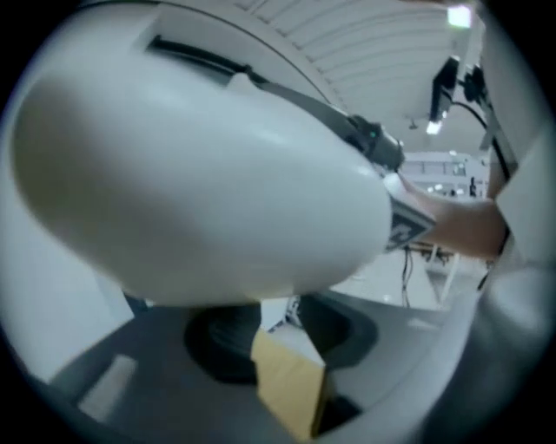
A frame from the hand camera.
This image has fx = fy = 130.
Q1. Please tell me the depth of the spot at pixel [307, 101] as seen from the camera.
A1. 10.0 centimeters

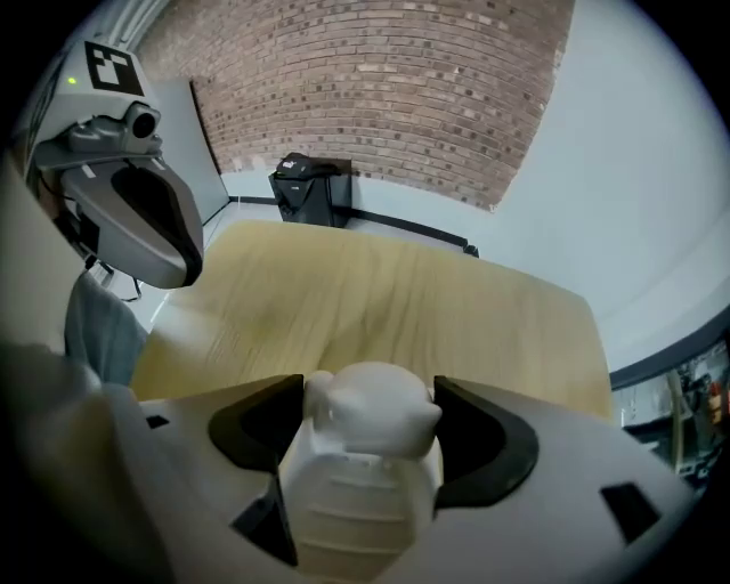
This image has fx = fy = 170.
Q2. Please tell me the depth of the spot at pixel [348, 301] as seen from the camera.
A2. 15.8 centimeters

